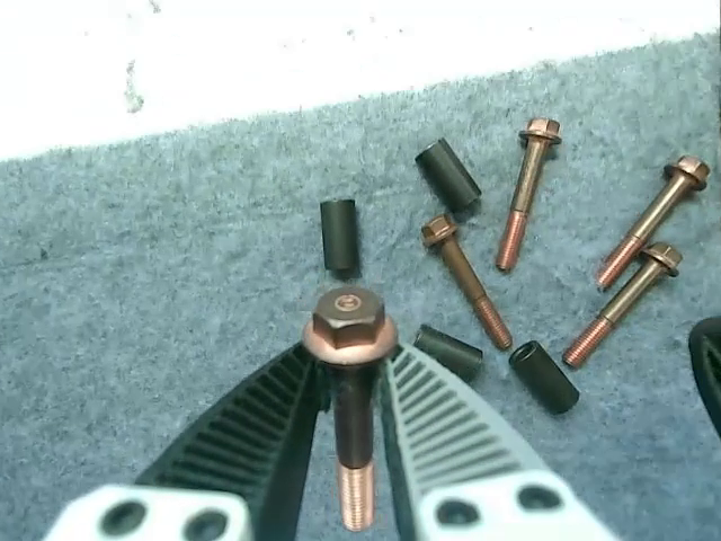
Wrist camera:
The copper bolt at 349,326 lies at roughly 109mm from the camera.
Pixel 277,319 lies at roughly 270mm from the camera.
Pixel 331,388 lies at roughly 119mm from the camera.
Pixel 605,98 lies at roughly 258mm from the camera.
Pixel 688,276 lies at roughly 259mm from the camera.
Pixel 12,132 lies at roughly 274mm from the camera.
